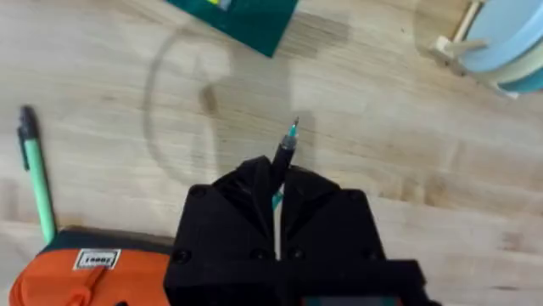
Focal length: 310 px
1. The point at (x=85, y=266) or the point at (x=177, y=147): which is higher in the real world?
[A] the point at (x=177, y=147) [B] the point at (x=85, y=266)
B
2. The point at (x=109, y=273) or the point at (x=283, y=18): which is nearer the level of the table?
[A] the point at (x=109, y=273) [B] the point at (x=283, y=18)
B
